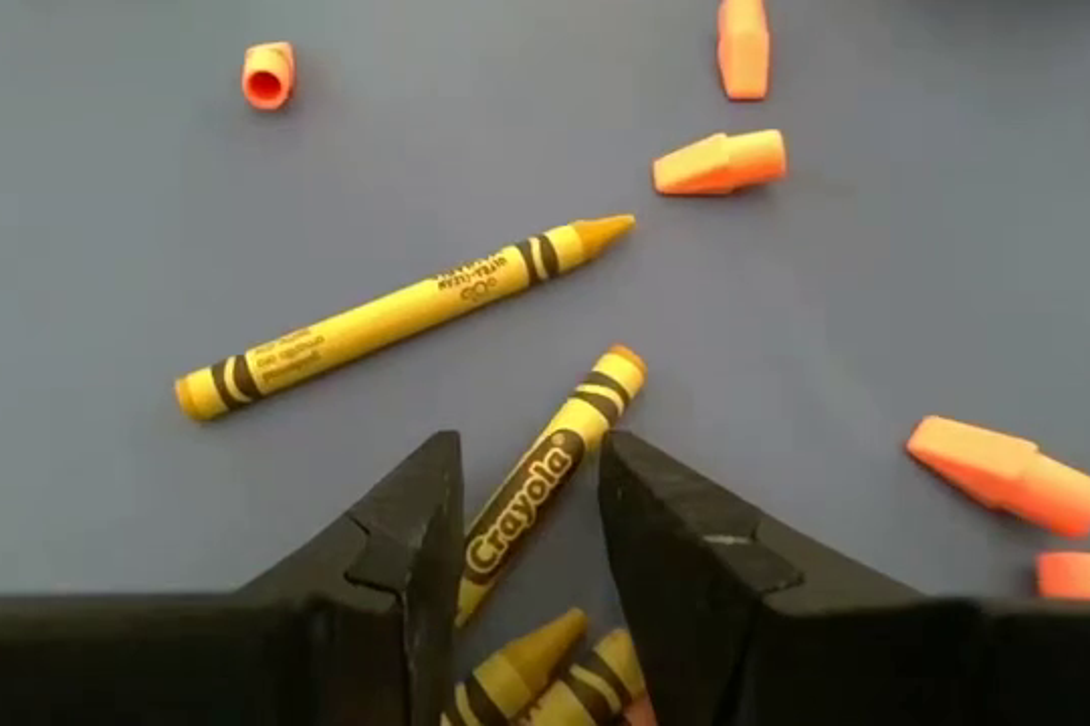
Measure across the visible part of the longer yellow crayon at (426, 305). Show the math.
Physical size ≈ 9.3 cm
Opposite edges: (178, 405), (634, 223)
Size in the image = √((634 − 178)² + (405 − 223)²) = 491 px
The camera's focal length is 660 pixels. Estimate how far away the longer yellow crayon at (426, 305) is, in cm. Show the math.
Depth = focal length × physical size ÷ size in the image = 660 × 9.3 ÷ 491 = 12.5 cm
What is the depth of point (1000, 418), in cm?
11.4
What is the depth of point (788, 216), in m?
0.135
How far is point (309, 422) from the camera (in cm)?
11.8
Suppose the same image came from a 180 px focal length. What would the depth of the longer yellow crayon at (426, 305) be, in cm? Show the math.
Depth = focal length × physical size ÷ size in the image = 180 × 9.3 ÷ 491 = 3.4 cm
